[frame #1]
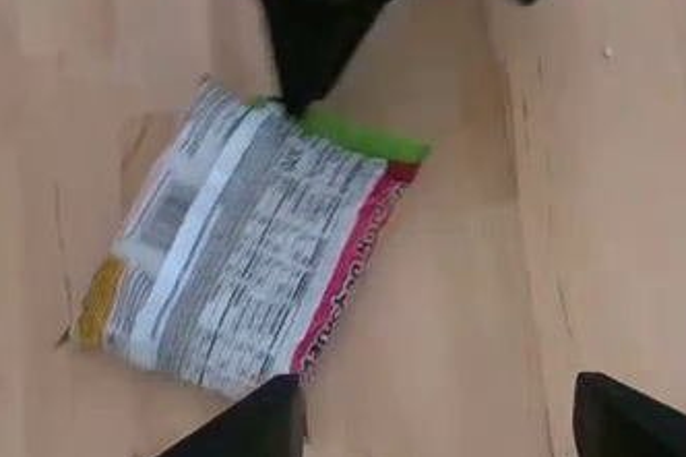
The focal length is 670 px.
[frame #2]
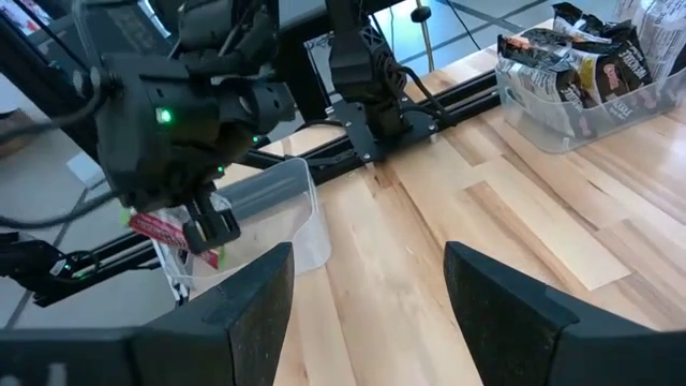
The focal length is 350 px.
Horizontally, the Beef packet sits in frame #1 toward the left.
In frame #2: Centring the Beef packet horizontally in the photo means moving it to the left.
